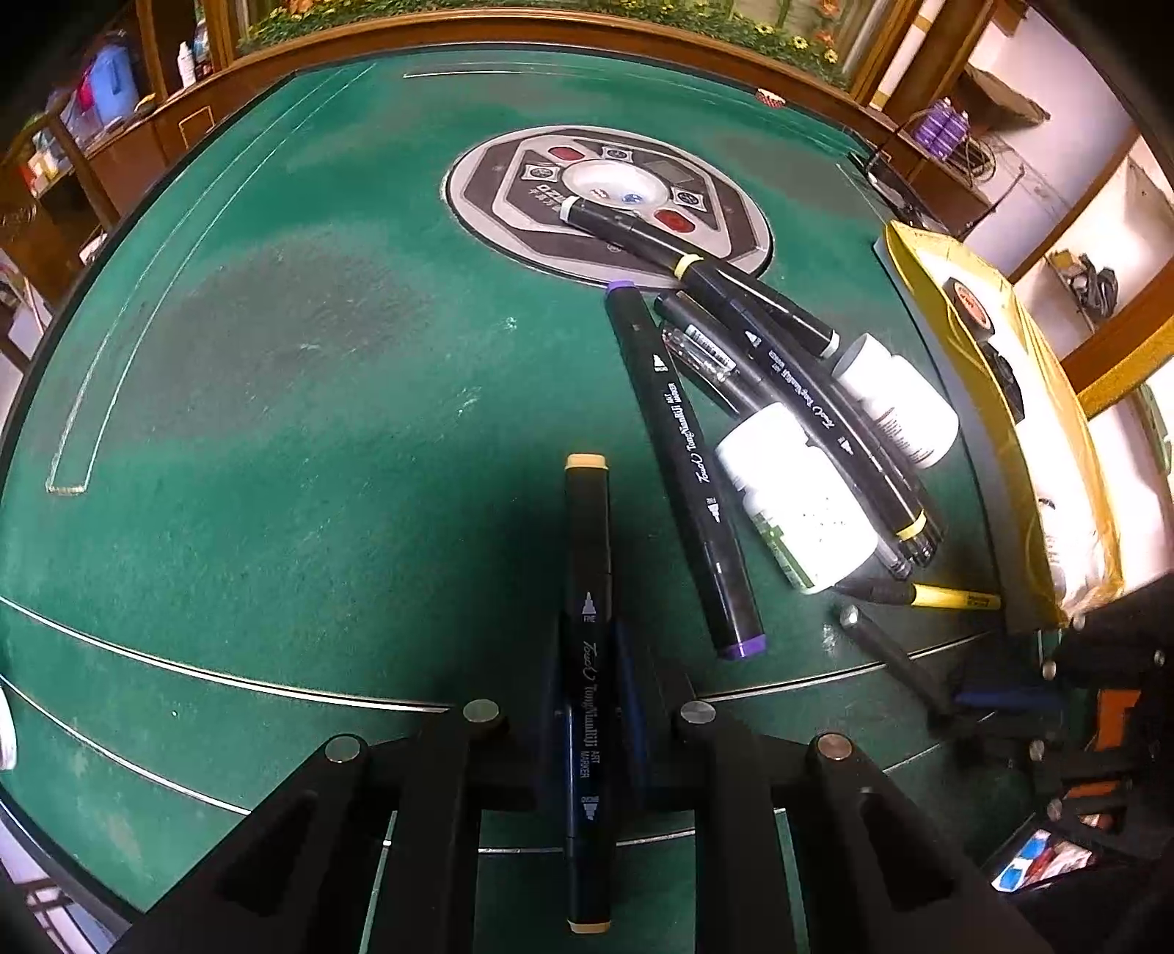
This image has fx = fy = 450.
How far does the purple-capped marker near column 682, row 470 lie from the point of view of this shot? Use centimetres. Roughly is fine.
14

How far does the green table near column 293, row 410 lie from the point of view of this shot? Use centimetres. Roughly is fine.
14

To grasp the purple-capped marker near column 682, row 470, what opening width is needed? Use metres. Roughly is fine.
0.02

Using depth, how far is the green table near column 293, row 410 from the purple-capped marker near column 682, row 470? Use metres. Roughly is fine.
0.14

